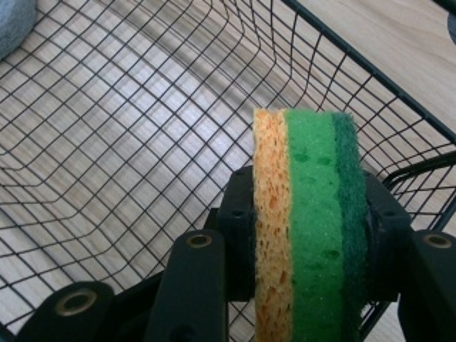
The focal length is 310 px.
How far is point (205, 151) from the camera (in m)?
0.180
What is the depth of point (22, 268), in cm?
16.4
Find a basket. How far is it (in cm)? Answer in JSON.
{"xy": [114, 106], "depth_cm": 18.1}
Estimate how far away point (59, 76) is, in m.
0.183
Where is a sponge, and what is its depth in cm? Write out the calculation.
Location: (311, 270)
Edge pixels: (257, 225), (363, 224)
Span in the image = sqrt((363 - 257)^2 + (225 - 224)^2) = 106 px
Actual span ≈ 2.6 cm
Depth = focal length * actual span / span in the image = 310 * 2.6 / 106 = 7.6 cm
